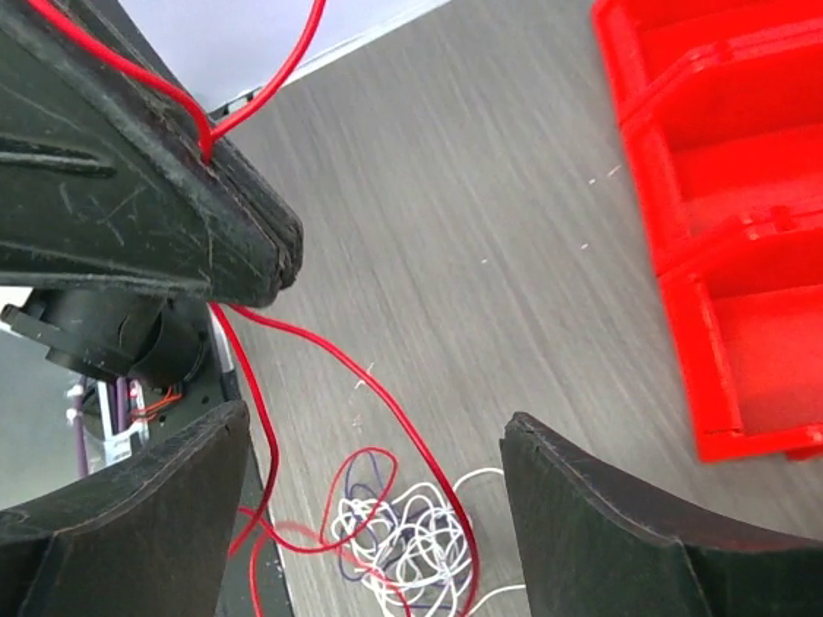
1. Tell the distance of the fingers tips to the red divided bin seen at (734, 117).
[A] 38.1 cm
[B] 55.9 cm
A
